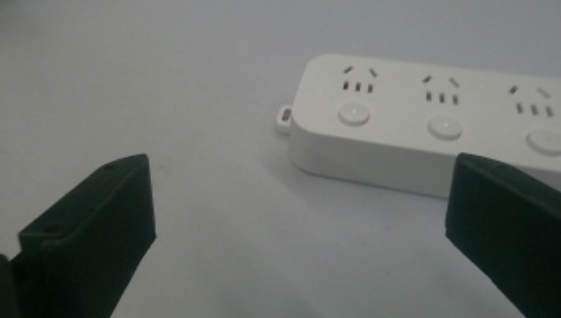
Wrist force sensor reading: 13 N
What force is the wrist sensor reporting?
13 N
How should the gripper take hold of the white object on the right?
Grip it across its narrow sides and avoid pressing the buttons on top.
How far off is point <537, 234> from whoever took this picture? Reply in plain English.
It's roughly 7.3 cm from the lens.
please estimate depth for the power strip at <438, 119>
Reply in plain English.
It's roughly 16.6 cm from the lens.
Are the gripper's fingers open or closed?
Open, with a gap between them
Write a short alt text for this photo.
A white power strip lies on a pale surface beyond two dark gripper fingers.
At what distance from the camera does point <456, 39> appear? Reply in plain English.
The camera is 26.8 cm from point <456, 39>.
